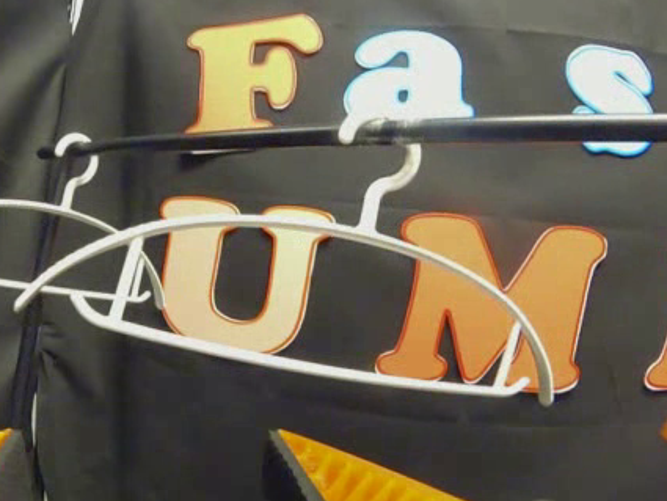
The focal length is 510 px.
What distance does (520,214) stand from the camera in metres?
0.752

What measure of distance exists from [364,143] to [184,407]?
0.739m

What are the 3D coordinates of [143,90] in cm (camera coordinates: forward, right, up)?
(87.6, -35.7, 35.5)

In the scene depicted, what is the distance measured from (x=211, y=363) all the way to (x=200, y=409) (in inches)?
4.02

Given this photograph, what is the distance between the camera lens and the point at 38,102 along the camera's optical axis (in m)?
0.838

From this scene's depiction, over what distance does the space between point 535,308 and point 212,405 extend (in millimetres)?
574

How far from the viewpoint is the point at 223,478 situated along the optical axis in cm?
83.2

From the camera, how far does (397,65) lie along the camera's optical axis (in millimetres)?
825

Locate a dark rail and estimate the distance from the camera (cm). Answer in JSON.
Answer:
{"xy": [484, 131], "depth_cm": 28.3}

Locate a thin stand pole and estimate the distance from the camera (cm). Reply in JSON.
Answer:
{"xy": [22, 409], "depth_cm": 82.7}

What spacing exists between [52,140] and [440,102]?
2.567 ft

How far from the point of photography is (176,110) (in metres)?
0.860

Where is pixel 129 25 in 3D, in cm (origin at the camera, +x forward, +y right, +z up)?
(91.0, -41.0, 55.1)

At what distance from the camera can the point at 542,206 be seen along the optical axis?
74.8cm

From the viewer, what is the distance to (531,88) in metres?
0.790

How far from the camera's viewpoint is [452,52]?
81.4cm
